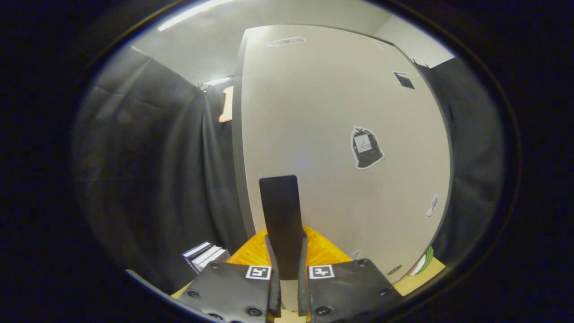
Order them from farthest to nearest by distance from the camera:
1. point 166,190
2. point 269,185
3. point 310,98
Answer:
point 166,190
point 310,98
point 269,185

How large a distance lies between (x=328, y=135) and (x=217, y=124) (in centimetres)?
88.3

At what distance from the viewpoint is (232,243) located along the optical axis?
68.3cm

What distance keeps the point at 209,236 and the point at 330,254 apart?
0.956 m

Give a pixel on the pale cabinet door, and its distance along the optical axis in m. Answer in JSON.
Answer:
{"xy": [323, 125], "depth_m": 0.140}

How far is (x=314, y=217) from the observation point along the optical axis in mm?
135

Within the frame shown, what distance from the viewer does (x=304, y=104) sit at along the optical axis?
0.466 feet

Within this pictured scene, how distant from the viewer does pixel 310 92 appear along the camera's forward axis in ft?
0.470

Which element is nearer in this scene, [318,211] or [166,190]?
[318,211]

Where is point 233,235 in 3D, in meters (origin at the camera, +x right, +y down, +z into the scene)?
(-0.316, 0.431, 0.682)

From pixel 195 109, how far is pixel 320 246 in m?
1.190

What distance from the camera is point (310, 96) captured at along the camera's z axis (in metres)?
0.143

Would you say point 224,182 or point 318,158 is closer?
point 318,158

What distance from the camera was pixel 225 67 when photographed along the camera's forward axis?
1.014m

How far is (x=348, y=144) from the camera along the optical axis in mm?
139

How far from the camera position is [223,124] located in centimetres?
80.8

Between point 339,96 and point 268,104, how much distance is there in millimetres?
80

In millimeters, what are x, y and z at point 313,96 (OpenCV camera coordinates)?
(25, -89, 143)

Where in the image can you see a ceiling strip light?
(195, 10)
